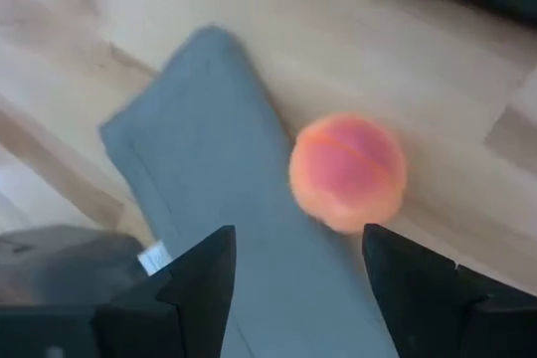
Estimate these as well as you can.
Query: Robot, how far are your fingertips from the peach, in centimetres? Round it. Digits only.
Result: 4
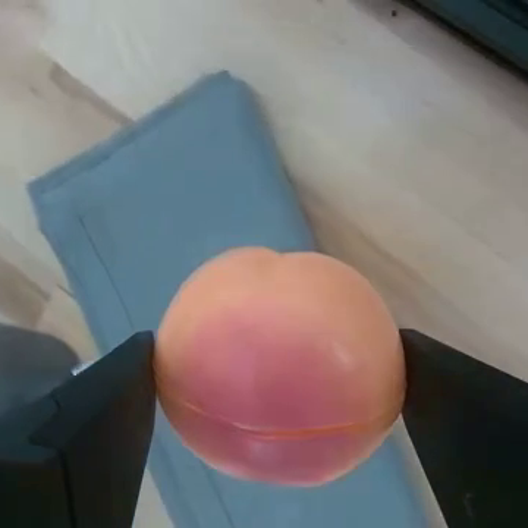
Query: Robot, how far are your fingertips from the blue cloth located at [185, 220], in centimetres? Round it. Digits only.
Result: 10
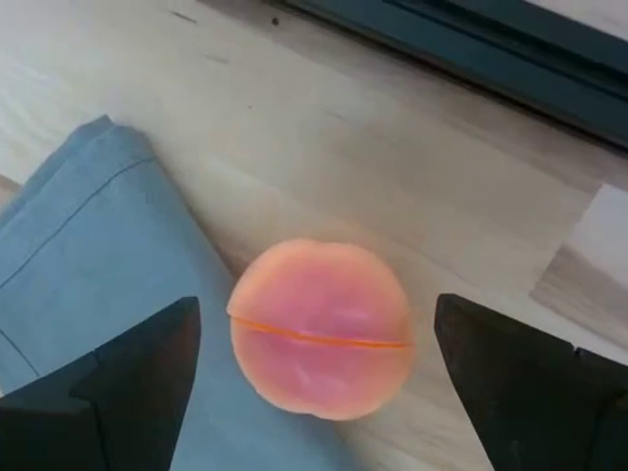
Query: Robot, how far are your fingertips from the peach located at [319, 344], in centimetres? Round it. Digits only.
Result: 1
